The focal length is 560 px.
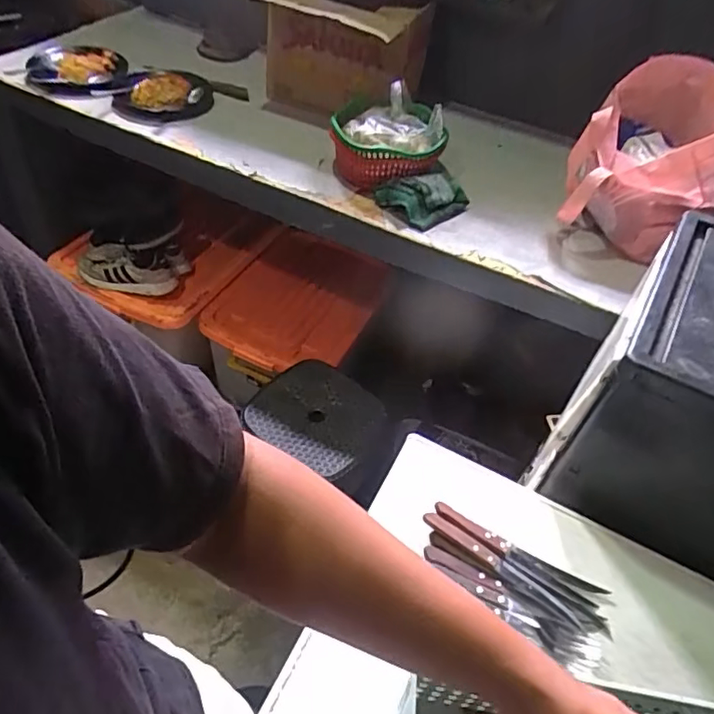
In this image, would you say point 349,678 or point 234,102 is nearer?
point 349,678

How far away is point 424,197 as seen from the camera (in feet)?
3.626

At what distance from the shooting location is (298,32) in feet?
4.326

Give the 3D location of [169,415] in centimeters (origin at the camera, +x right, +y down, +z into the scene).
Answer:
(-9.5, 3.0, 28.0)

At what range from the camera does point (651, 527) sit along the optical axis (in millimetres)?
764

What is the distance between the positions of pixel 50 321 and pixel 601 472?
2.424 ft

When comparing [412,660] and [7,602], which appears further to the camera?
[412,660]

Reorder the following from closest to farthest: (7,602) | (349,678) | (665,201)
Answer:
1. (7,602)
2. (349,678)
3. (665,201)

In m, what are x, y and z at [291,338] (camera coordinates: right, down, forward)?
(-0.202, -0.054, 1.690)

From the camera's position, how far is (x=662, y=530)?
2.490ft

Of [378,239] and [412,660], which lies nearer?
[412,660]

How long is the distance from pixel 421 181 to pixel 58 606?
1.014 meters

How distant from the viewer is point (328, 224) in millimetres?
1128

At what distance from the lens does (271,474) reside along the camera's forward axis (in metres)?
0.344

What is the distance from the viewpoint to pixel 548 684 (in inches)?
13.92

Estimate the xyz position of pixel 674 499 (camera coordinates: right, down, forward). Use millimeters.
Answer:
(409, 185, 753)

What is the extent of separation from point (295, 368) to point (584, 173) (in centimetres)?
70.6

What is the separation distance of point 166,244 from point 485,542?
129.2cm

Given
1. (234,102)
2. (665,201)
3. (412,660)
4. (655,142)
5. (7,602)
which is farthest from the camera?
(234,102)

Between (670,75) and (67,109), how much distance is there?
4.381 feet

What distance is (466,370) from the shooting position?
1947 millimetres

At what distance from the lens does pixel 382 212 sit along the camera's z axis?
3.632 ft

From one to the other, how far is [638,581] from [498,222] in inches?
27.84
